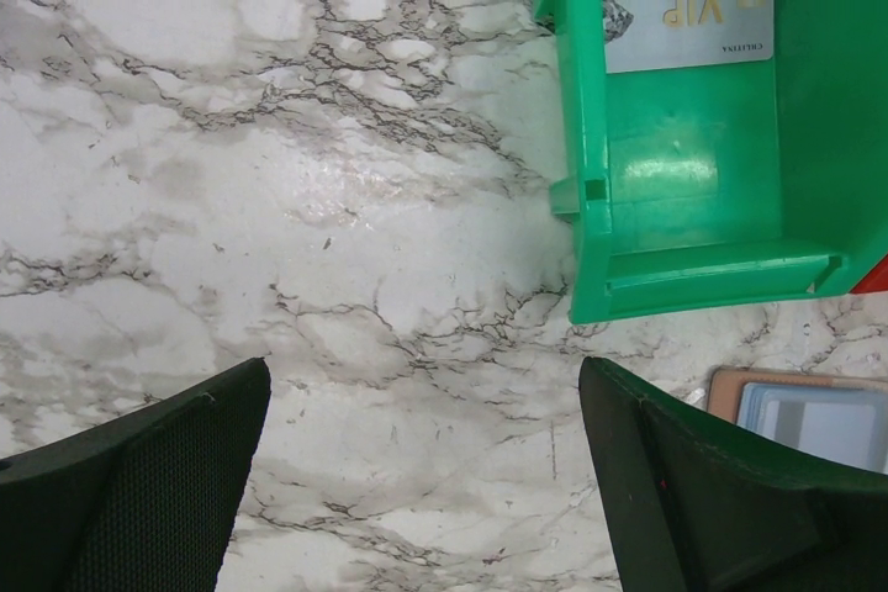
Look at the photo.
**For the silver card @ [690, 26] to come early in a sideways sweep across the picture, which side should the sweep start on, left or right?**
Right.

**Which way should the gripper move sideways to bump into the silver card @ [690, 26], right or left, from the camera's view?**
Right.

